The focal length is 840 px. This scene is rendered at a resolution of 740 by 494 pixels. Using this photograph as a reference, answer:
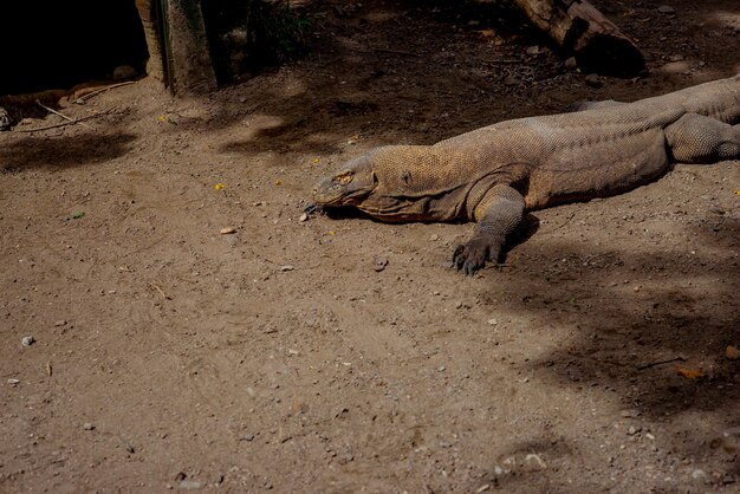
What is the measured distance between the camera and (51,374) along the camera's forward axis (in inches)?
159

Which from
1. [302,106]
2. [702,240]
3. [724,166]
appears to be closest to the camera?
[702,240]

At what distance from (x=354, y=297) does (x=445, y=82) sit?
10.9 ft

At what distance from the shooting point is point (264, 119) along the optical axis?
270 inches

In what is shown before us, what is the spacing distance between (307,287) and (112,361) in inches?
43.1

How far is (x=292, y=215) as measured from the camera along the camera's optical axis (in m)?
5.42

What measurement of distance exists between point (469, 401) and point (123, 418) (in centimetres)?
152

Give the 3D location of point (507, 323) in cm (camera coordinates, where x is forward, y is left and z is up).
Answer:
(412, -68, -37)

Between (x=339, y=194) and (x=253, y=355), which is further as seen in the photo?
(x=339, y=194)

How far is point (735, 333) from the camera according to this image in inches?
150

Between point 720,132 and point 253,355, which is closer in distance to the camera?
point 253,355

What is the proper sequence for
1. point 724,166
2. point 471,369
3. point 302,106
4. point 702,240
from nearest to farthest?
point 471,369
point 702,240
point 724,166
point 302,106

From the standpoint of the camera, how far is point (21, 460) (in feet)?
11.5

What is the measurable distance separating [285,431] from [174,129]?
3.95 m

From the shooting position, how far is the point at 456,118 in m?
6.51

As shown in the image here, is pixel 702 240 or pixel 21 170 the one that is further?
pixel 21 170

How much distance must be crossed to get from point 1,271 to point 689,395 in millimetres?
3840

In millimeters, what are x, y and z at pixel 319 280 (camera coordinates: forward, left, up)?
(4664, 279, -187)

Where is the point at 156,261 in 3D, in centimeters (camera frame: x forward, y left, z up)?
(498, 127, -9)

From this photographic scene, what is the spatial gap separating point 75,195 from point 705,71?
16.8ft

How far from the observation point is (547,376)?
12.1 ft

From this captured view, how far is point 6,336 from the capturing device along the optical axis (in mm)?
4352

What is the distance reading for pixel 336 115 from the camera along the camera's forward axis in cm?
677
